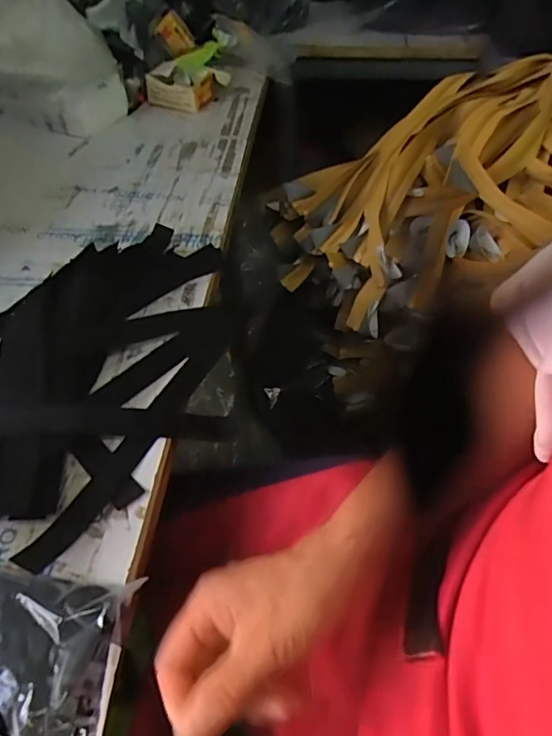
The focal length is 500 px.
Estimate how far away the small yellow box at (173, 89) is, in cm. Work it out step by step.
Opposite edges: (145, 78), (214, 96)
Physical size ≈ 11.9 cm
Size in pixels = √((214 − 145)² + (96 − 78)²) = 71 px
Distance = focal length × physical size ÷ size in pixels = 500 × 11.9 ÷ 71 = 83.8 cm
